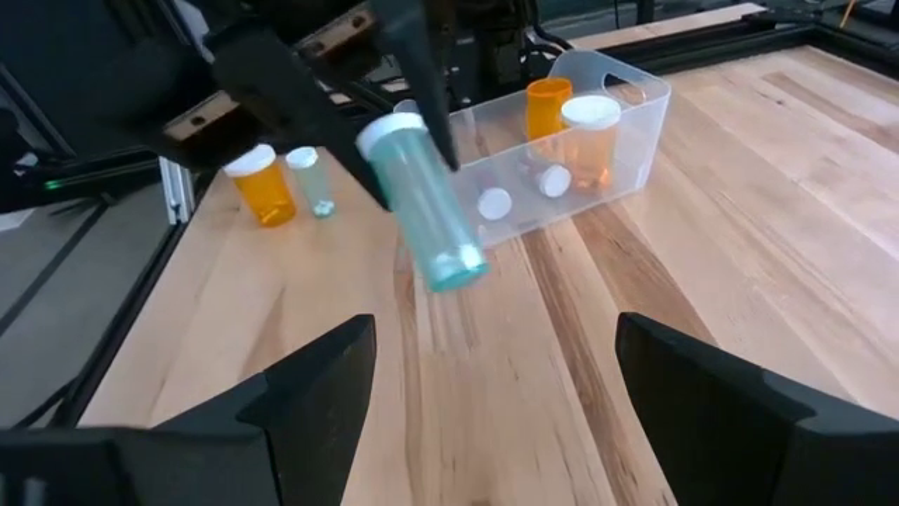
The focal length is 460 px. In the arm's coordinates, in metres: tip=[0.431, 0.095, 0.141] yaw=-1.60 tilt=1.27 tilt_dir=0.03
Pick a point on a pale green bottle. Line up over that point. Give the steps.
Pale green bottle: at (419, 200)
Spot straight below the gripper: below the picture
Gap right in the picture ≈ -0.027 m
Gap up in the picture ≈ 0.067 m
Picture right, in the arm's axes = (cos(yaw), sin(yaw)) = (cos(-1.60), sin(-1.60)) = (-0.029, -1.000)
Picture up, in the arm's axes = (-sin(yaw), cos(yaw)) = (1.000, -0.029)
Move = gap right × picture right + gap up × picture up = -0.027 × (-0.029, -1.000) + 0.067 × (1.000, -0.029) = (0.068, 0.025) m
Target = tip + move = (0.431, 0.095) + (0.068, 0.025) = (0.499, 0.120) m
Distance to move = √(0.068² + 0.025²) = 0.072 m
Lined up before the move (within 0.02 m)? 0.072 ≥ 0.02, so no
